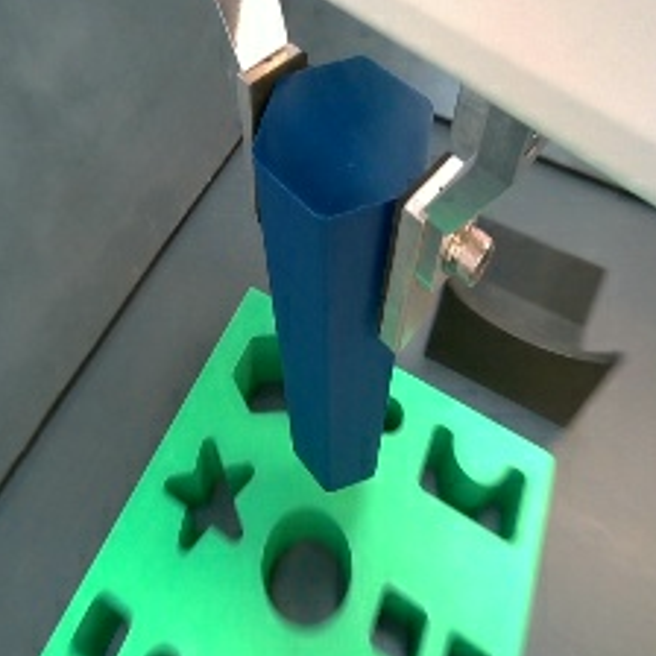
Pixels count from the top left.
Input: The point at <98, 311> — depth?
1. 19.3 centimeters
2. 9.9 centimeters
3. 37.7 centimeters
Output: 3. 37.7 centimeters
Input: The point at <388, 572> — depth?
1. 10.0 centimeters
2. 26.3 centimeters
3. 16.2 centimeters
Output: 2. 26.3 centimeters
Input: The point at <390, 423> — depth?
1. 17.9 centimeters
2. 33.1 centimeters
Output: 2. 33.1 centimeters
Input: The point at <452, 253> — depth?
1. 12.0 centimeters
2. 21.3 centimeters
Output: 1. 12.0 centimeters
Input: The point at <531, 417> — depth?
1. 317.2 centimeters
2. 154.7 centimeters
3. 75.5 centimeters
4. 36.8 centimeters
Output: 4. 36.8 centimeters
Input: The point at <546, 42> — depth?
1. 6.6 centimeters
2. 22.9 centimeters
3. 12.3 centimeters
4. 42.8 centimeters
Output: 1. 6.6 centimeters
